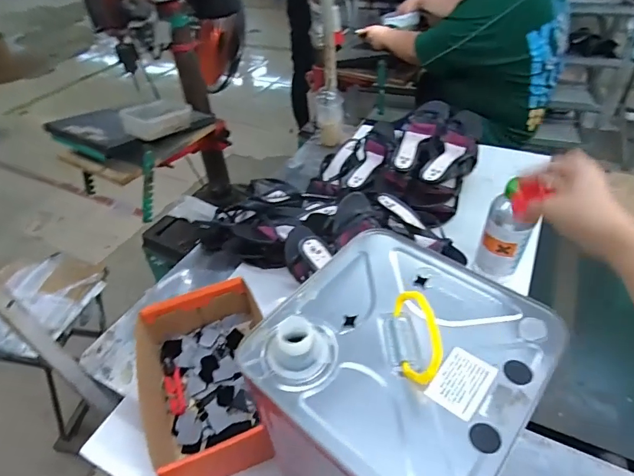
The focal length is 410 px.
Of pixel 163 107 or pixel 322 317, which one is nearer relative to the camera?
pixel 322 317

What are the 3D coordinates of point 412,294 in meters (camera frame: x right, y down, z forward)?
(0.093, 0.056, 0.405)

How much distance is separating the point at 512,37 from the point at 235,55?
1.209 meters

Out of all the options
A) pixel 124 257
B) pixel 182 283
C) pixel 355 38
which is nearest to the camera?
pixel 182 283

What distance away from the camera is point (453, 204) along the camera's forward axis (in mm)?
1050

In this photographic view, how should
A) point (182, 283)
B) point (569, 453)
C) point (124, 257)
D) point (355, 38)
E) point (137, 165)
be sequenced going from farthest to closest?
point (124, 257), point (355, 38), point (137, 165), point (182, 283), point (569, 453)

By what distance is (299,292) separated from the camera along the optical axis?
44.7 cm

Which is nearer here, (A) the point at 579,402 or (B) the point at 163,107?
(A) the point at 579,402

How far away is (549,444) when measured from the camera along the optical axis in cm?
65.2

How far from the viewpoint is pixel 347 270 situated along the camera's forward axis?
1.553 feet

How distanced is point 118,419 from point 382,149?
2.877 feet

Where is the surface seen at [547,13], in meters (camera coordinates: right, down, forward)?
(0.660, -0.643, 1.187)

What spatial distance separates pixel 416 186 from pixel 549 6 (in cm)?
71.4

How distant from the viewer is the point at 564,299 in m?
0.865

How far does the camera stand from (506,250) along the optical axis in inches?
32.30

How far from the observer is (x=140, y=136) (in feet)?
3.524

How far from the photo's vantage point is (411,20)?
1.666 m

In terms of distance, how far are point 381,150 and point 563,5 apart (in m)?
0.732

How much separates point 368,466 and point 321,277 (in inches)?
7.88

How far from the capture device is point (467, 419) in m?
0.343

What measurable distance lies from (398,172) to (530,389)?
2.362 feet

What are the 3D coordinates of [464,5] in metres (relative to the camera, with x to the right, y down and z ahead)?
(0.440, -0.692, 1.232)

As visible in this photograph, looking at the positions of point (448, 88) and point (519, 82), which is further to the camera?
point (448, 88)
